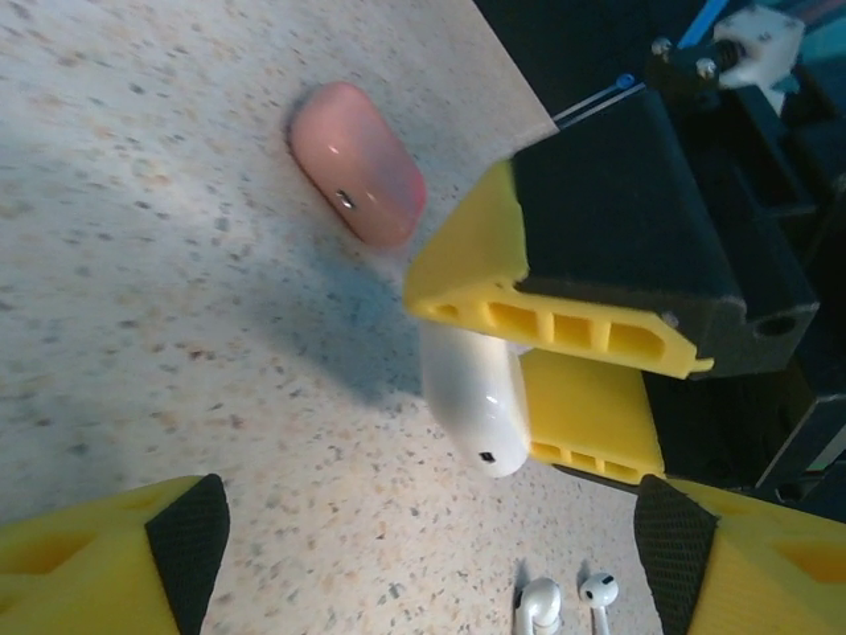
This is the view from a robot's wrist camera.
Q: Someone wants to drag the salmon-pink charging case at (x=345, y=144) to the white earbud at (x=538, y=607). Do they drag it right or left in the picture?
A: Right
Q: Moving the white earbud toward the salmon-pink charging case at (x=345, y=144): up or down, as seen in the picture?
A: Up
